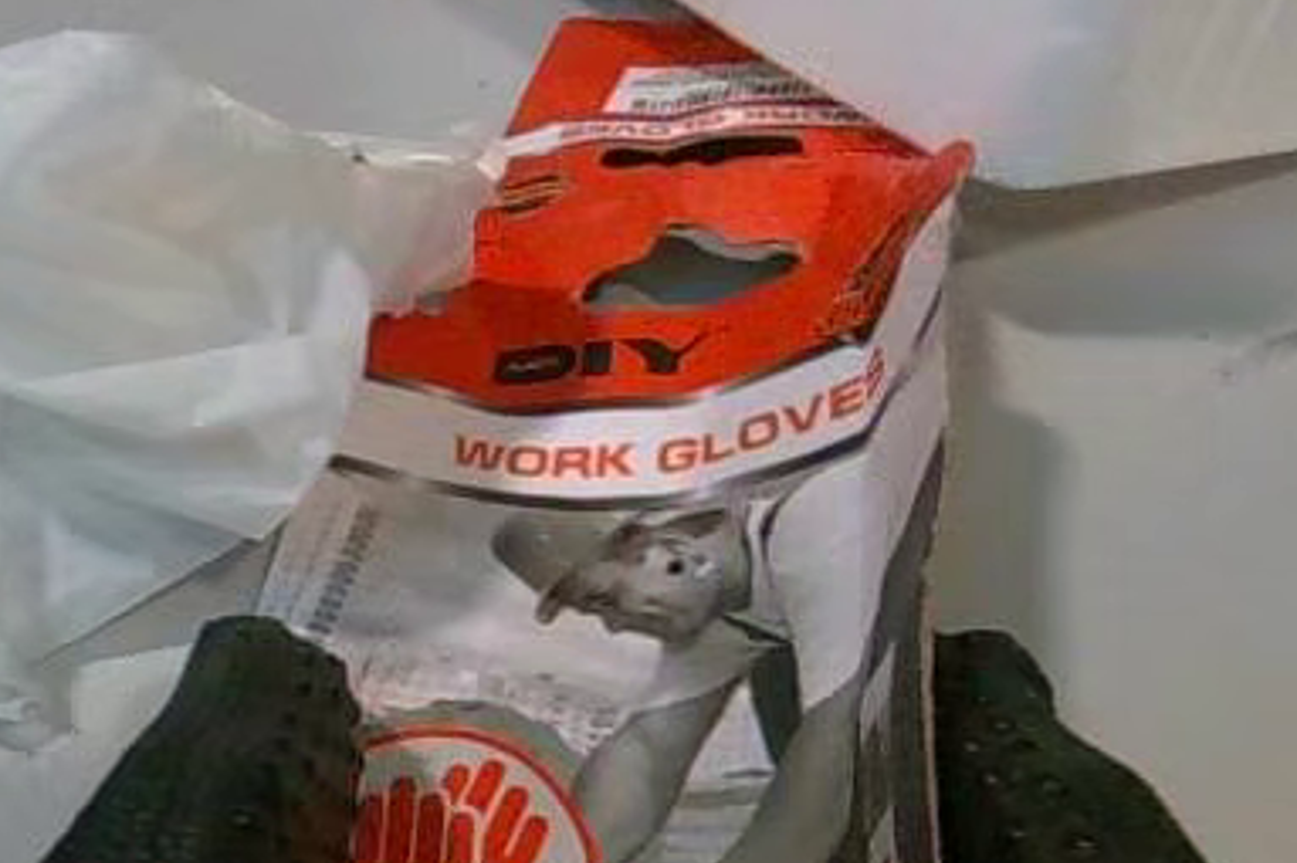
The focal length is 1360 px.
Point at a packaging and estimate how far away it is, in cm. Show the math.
Pixel: (611, 539)
Opposite edges: (272, 578), (922, 601)
Size in the image = √((922 − 272)² + (601 − 578)²) = 650 px
Actual size ≈ 5.1 cm
Depth = focal length × actual size ÷ size in the image = 1360 × 5.1 ÷ 650 = 10.7 cm
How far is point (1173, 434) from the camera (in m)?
0.121
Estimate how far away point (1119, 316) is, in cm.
13.2
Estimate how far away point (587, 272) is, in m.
0.134
